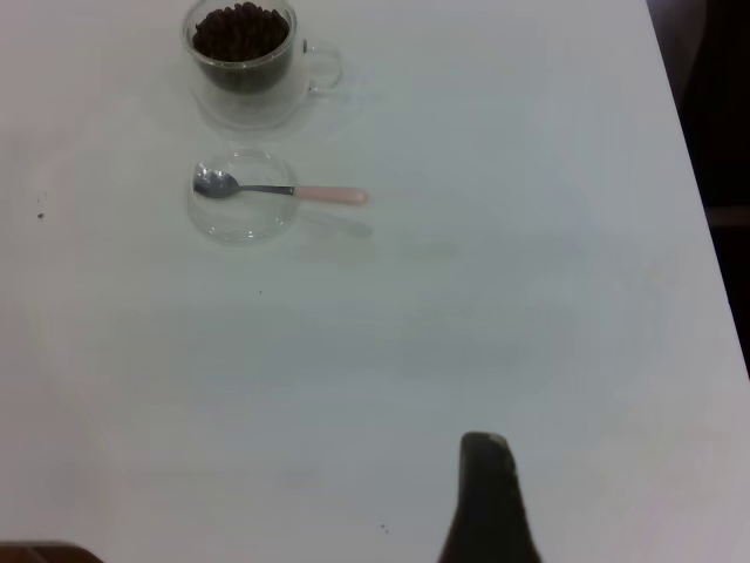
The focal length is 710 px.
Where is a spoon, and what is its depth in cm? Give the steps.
Location: (215, 184)
Edges: (193, 181), (364, 204)
Apparent size = √((364 - 193)² + (204 - 181)²) = 173 px
Physical size ≈ 13.5 cm
Depth = focal length × physical size / apparent size = 710 × 13.5 / 173 = 55.4 cm
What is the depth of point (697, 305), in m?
0.509
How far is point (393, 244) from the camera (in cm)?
53.5
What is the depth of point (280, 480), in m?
0.453
